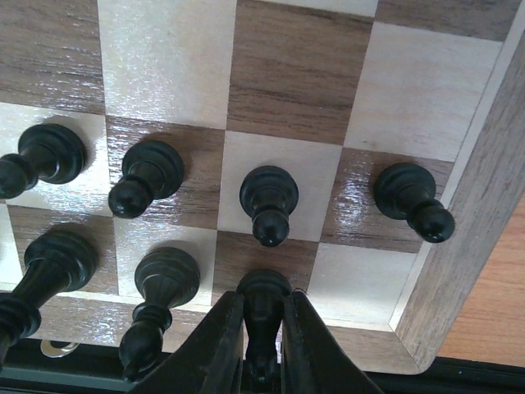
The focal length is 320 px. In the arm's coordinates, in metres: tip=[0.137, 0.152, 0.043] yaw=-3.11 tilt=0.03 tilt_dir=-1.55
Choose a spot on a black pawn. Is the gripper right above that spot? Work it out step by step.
Black pawn: pixel (405, 186)
Going straight down, the gripper lands at: (266, 310)
Gap right in the image ≈ 0.035 m
Gap up in the image ≈ 0.039 m
Image right, in the arm's axes = (cos(yaw), sin(yaw)) = (cos(-3.11), sin(-3.11)) = (-1.000, -0.032)
Image up, in the arm's axes = (-sin(yaw), cos(yaw)) = (0.032, -1.000)
Move = gap right · image right + gap up · image up = 0.035 · (-1.000, -0.032) + 0.039 · (0.032, -1.000) = (-0.034, -0.040) m
New position = tip + move = (0.137, 0.152) + (-0.034, -0.040) = (0.103, 0.112) m
Length of the move = √((-0.034)² + (-0.040)²) = 0.052 m
Lined up (within 0.02 m)? 0.052 ≥ 0.02, so no
